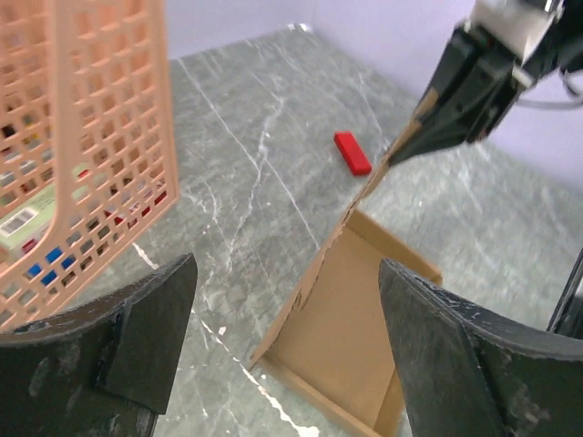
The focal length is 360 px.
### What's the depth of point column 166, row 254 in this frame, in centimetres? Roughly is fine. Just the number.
39

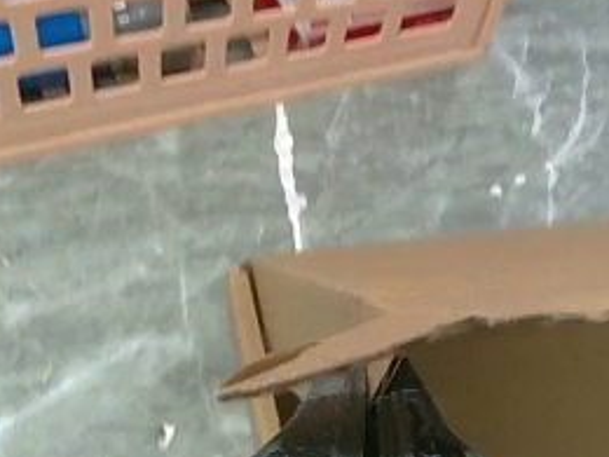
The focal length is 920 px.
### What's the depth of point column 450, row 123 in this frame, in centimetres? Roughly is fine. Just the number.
32

